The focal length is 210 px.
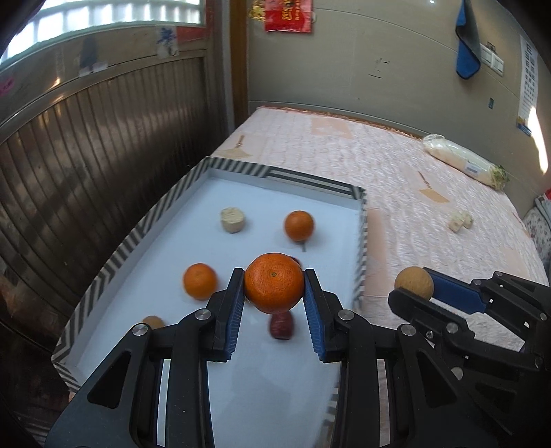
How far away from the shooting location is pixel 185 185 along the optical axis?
10.08 inches

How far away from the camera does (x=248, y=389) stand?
0.126 m

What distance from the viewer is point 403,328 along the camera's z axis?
0.211ft

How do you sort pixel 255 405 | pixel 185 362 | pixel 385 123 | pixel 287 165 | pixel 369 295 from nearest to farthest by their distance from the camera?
1. pixel 185 362
2. pixel 255 405
3. pixel 369 295
4. pixel 287 165
5. pixel 385 123

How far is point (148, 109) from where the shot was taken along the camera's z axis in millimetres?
329

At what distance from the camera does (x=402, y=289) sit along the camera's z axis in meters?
0.103

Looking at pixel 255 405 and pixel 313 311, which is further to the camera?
pixel 255 405

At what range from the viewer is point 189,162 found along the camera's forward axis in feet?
1.768

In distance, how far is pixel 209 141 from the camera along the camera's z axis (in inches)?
24.19

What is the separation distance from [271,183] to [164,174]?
1.004 ft

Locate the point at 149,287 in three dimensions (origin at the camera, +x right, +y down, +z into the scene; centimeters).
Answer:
(-12.3, 6.3, 18.1)

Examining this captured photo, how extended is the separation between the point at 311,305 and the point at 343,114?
77.0 cm

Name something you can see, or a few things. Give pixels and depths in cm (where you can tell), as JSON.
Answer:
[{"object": "striped tray", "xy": [165, 203], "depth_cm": 22.6}, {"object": "orange", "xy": [274, 286], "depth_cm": 10.1}, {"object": "red paper hanging", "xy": [288, 15]}, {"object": "blue cloth", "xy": [466, 45]}]

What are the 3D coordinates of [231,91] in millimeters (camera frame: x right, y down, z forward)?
(-140, -453, 610)

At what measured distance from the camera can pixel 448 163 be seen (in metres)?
0.410

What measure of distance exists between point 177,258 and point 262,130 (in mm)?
363

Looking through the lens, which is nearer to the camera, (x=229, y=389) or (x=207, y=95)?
(x=229, y=389)

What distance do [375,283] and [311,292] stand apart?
133 mm
